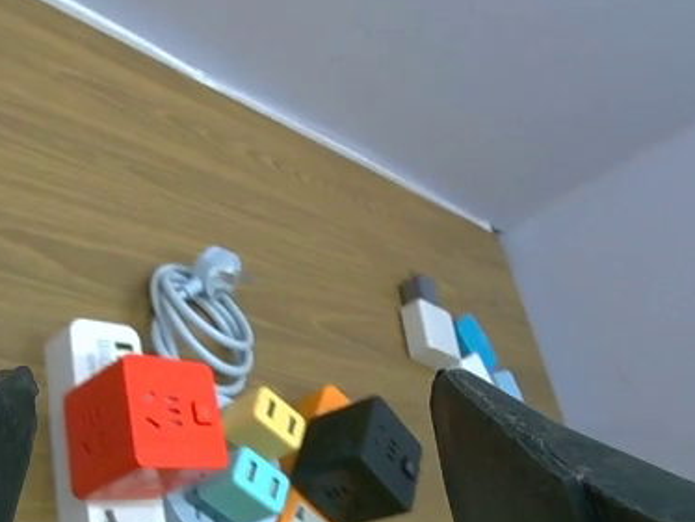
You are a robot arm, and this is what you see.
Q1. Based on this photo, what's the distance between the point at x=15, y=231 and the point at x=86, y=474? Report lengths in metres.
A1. 0.174 m

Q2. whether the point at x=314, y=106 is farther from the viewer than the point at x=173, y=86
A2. yes

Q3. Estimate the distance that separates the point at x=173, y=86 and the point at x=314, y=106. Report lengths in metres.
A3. 0.182 m

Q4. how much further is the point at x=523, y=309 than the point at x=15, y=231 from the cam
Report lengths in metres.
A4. 0.567 m

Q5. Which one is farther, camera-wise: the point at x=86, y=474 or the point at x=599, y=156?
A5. the point at x=599, y=156

